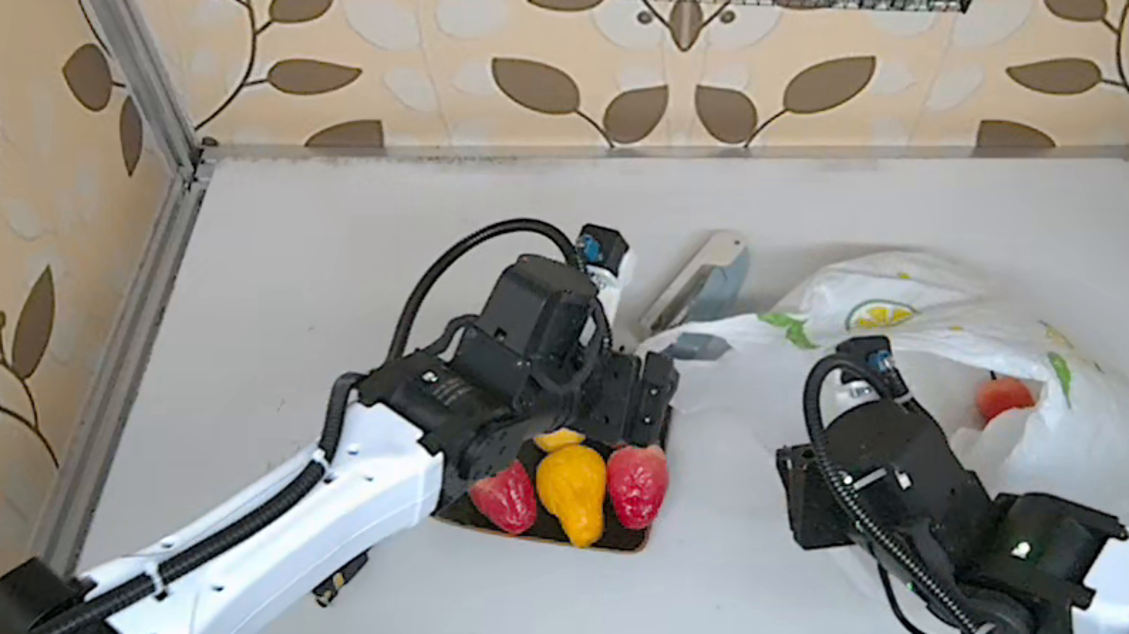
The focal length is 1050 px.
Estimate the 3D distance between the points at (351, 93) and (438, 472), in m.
0.733
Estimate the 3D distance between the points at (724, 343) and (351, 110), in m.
0.589
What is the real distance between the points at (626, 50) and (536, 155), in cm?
17.6
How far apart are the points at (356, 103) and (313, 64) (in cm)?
6.3
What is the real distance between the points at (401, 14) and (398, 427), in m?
0.664
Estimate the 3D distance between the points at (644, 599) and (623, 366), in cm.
28.4
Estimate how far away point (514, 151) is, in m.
1.250
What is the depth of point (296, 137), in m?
1.266
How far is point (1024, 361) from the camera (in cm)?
75.8
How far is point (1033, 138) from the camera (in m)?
1.248
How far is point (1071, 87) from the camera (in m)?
1.193
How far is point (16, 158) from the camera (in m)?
0.948
